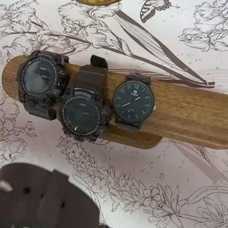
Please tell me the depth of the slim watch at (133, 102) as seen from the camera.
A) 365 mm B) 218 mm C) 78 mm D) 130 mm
B) 218 mm
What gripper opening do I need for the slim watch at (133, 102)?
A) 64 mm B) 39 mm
B) 39 mm
